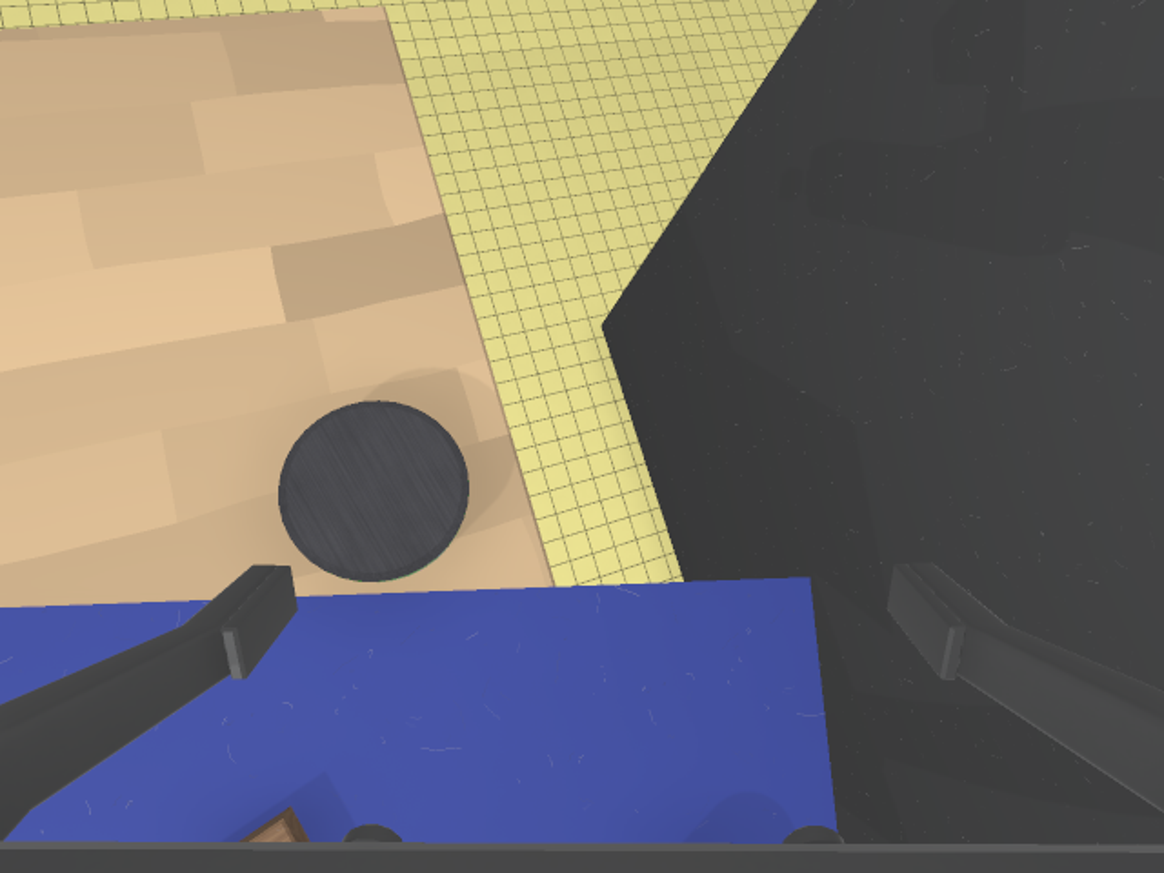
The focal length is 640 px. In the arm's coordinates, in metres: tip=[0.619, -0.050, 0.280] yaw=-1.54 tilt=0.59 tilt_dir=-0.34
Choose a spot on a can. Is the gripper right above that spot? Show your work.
Can: pixel (373, 491)
Where the gripper would land: (485, 585)
Error right in the picture: about -0.055 m
Error up in the picture: about 0.041 m
Picture right, in the arm's axes = (cos(yaw), sin(yaw)) = (cos(-1.54), sin(-1.54)) = (0.031, -1.000)
Picture up, in the arm's axes = (-sin(yaw), cos(yaw)) = (1.000, 0.031)
Move = error right * picture right + error up * picture up = -0.055 * (0.031, -1.000) + 0.041 * (1.000, 0.031) = (0.039, 0.056) m
Target = tip + move = (0.619, -0.050) + (0.039, 0.056) = (0.658, 0.006) m
Distance to move = sqrt(0.039^2 + 0.056^2) = 0.068 m
Lined up (within 0.02 m)? 0.068 >= 0.02, so no
